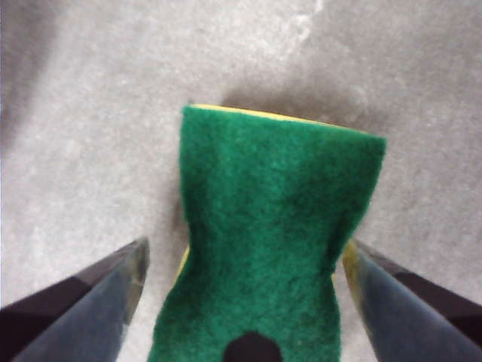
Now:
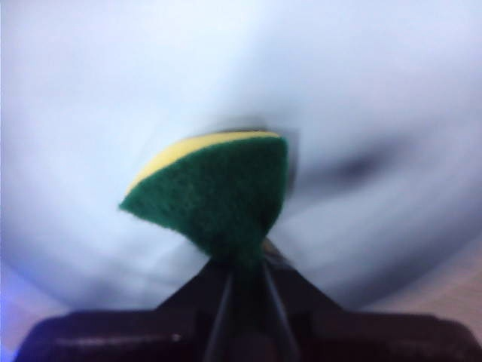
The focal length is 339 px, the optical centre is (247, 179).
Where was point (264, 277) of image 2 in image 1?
on the gripper
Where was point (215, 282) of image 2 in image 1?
on the gripper
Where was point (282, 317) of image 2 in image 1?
on the gripper
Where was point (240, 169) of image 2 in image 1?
moved
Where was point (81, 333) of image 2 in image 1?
on the gripper
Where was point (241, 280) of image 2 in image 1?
on the gripper
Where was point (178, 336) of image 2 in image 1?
on the gripper
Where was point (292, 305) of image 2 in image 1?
on the gripper
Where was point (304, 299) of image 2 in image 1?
on the gripper
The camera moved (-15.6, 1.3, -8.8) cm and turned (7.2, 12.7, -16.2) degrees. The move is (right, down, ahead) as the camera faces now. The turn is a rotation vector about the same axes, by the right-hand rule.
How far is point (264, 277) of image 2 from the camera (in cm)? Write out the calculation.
In image 1: it moves with the camera, so can't triangulate
Depth ~ 9.8 cm
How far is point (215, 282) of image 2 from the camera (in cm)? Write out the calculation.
In image 1: it moves with the camera, so can't triangulate
Depth ~ 9.4 cm
